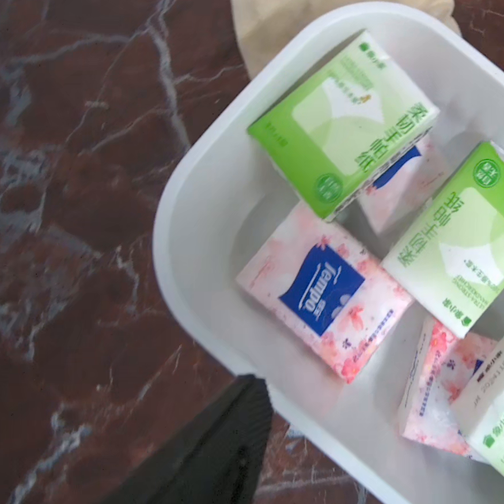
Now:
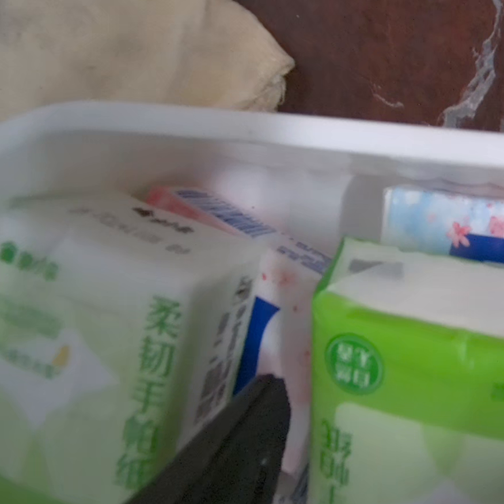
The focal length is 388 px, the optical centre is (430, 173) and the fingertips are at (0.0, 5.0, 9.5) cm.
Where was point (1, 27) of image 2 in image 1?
out of view
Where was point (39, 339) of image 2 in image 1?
[358, 86]
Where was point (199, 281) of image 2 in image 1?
[432, 112]
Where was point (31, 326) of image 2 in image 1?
[358, 79]
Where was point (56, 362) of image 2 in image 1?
[360, 98]
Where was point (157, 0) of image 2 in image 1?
out of view
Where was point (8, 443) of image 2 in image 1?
[314, 117]
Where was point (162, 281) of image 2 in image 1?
[424, 100]
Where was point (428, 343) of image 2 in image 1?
out of view
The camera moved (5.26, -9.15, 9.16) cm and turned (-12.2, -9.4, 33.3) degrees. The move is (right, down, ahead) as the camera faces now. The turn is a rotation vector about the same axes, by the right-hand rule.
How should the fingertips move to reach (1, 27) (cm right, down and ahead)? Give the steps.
In image 1: out of view, so can't triangulate
Estimated depth ≈ 14.5 cm
Right of the camera ≈ -16.1 cm
Down from the camera ≈ -5.1 cm
From the fingertips = (right, down, depth) - fingertips = (-16.1, -5.1, 14.5) - (0.0, 5.0, 9.5) = (-16.1, -10.1, 5.0) cm
Would the fingertips close on that exact spot? no
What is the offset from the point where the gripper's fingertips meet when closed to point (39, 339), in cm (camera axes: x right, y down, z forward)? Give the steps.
In image 1: (358, 86)
Lens distortion: small
Without the rotation = (358, 86) rotated by (12.2, 9.4, -33.3) degrees = (356, 41)
Parallax in x = 356 - 39 = 317 px
Pixels from centre = 356 - 430 = -74 px
Depth = (focal length · move right - pixels from centre · move ahead) / parallax = (388 · 5.26 - (-74) · 9.16) / 317 = (2040.88 - (-677.84)) / 317 = 2718.72 / 317 = 8.6 cm
Right of the camera ≈ -8.7 cm
Down from the camera ≈ 3.5 cm
From the fingertips = (right, down, depth) - fingertips = (-8.7, 3.5, 8.6) - (0.0, 5.0, 9.5) = (-8.7, -1.5, -0.9) cm
Would the fingertips close on that exact spot? no
